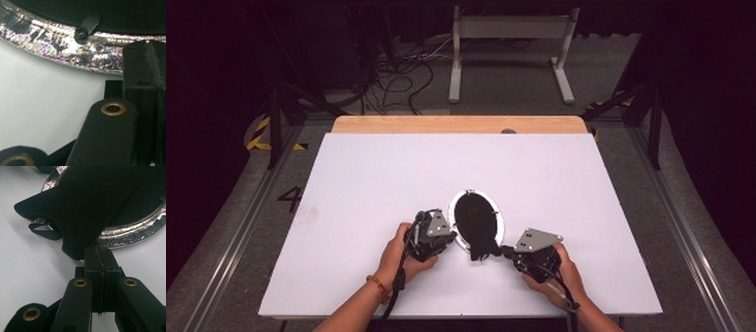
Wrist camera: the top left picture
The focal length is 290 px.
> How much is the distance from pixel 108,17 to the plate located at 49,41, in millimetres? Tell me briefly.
The actual distance between pixel 108,17 and the plate located at 49,41 is close to 24 millimetres.
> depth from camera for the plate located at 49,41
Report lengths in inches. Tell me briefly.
From the lens, the plate located at 49,41 is about 4.3 inches away.
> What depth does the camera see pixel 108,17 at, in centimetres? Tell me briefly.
From where the picture was taken, pixel 108,17 is about 10.9 centimetres away.
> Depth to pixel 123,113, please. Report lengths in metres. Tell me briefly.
The z-distance from the camera to pixel 123,113 is 0.071 metres.
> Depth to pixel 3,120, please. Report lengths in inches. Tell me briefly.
Measured from the camera, pixel 3,120 is 4.6 inches away.
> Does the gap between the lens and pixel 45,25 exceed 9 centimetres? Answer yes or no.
Yes.
